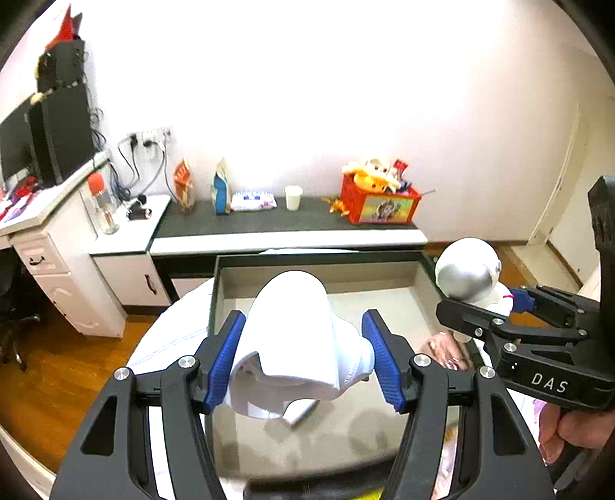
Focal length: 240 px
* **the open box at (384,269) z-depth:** 31.7 cm
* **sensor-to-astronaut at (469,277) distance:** 11.4 cm
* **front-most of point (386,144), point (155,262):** point (155,262)
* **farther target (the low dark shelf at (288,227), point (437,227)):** point (437,227)
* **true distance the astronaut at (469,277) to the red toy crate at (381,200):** 90.3 cm
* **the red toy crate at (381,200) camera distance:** 95.2 cm
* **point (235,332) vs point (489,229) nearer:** point (235,332)
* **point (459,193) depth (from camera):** 130.0 cm
